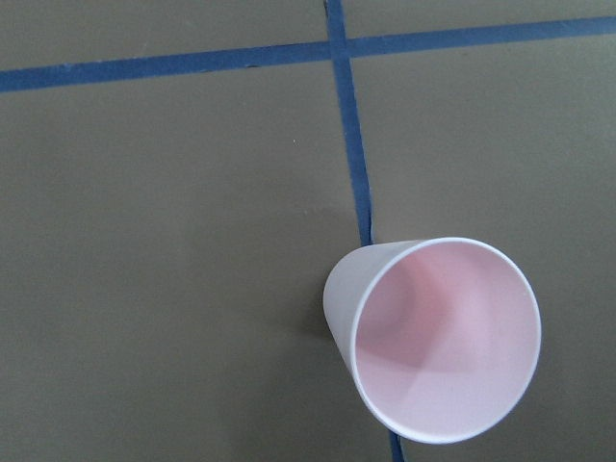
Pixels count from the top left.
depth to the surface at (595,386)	11.0 inches.
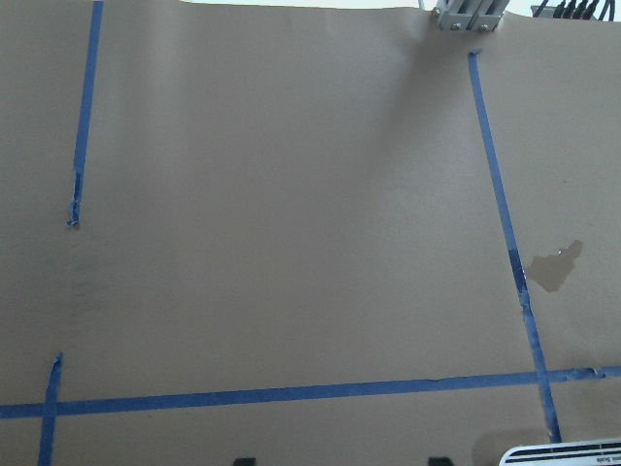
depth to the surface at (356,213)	16.6 inches.
